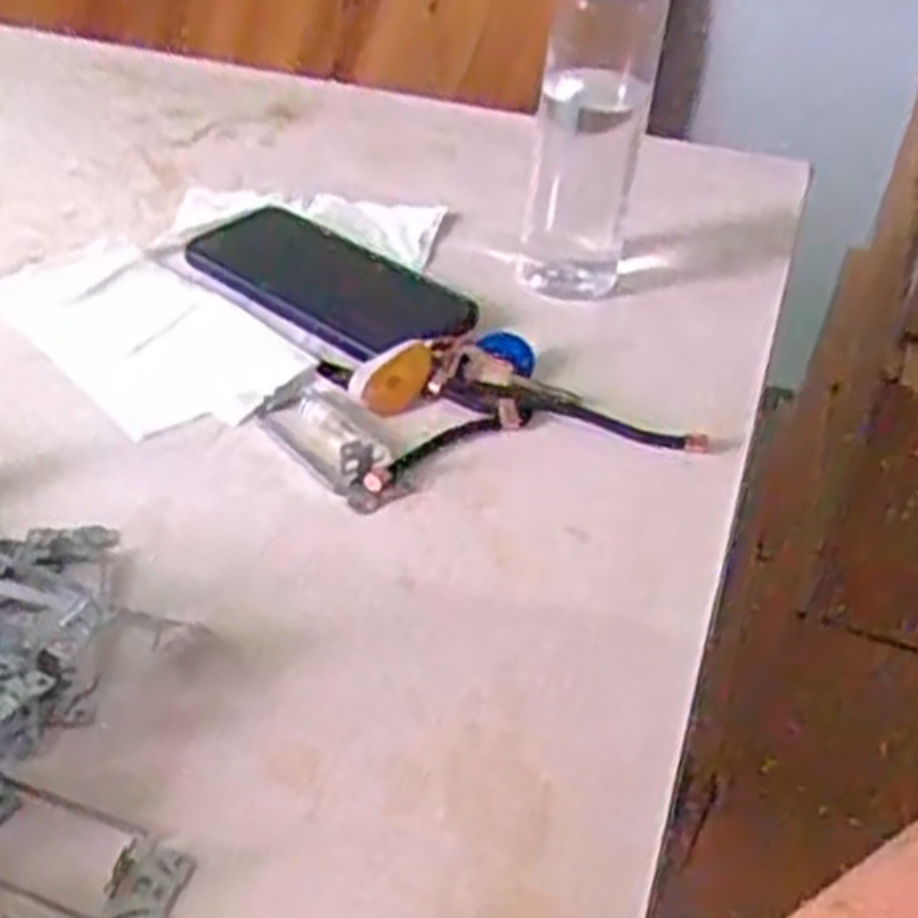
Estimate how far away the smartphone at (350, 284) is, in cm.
68.8
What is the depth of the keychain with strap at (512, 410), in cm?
59.6
